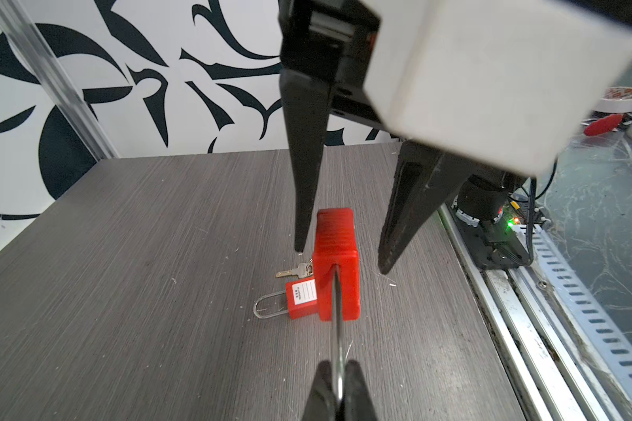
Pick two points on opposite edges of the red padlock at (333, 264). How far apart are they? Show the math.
Physical size ≈ 2.0 cm
Edges: (313, 265), (359, 263)
Apparent size = √((359 − 313)² + (265 − 263)²) = 46 px
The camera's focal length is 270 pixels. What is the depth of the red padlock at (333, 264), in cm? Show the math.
Distance = focal length × physical size / apparent size = 270 × 2.0 / 46 = 11.7 cm
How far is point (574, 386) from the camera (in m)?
0.259
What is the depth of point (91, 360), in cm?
29.7
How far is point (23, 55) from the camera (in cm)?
49.9
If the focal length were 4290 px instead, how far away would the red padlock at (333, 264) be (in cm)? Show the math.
Distance = focal length × physical size / apparent size = 4290 × 2.0 / 46 = 186.5 cm
